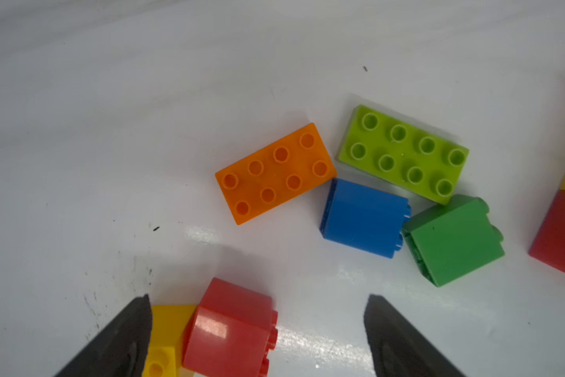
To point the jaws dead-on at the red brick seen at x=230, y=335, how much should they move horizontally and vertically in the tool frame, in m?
Shift 0.015m to the left and 0.045m down.
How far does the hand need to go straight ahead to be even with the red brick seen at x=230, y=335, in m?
0.020m or so.
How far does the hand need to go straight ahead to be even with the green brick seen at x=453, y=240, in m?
0.044m or so.
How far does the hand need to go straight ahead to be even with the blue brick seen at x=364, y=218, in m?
0.050m or so.
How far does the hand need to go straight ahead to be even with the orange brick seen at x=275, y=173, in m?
0.068m or so.
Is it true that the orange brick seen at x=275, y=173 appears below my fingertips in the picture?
No.
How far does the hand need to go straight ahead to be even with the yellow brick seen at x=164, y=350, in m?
0.014m or so.
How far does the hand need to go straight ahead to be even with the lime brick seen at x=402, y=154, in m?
0.068m or so.
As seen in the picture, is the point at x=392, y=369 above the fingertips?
No.
